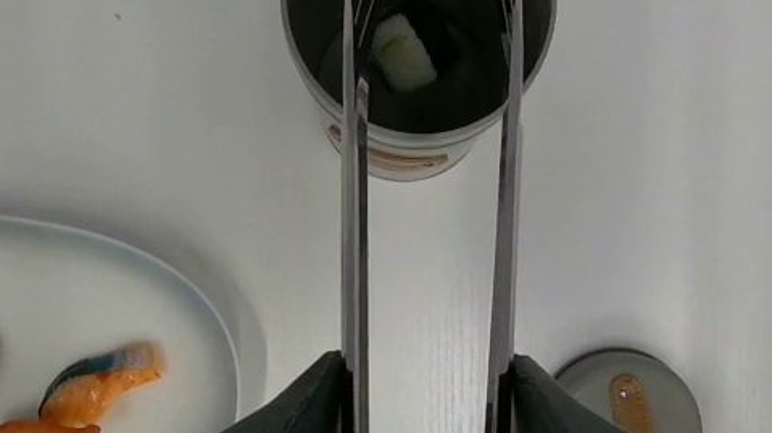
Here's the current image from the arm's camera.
To place the white plate seen at (62, 295) at the food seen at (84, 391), would a person move it down or up in the picture?
=> down
Is the claw left of the white plate seen at (62, 295)?
=> No
which direction does the food have to move sideways to be centered in the pic?
=> right
